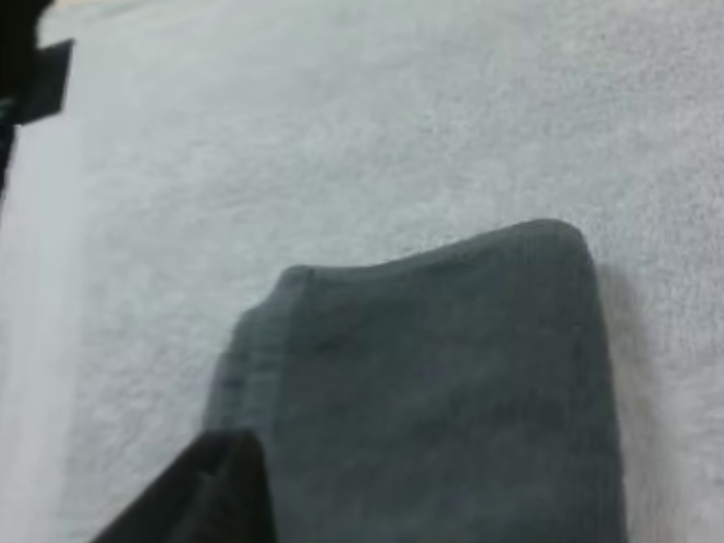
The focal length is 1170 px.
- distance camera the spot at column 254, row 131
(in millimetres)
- 501mm
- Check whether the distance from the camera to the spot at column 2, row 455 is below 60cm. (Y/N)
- Y
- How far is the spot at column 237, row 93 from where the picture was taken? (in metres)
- 0.527m
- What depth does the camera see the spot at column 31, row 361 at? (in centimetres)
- 43.8cm
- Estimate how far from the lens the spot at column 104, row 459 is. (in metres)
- 0.390m
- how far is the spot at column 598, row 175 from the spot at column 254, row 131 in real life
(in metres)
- 0.161m
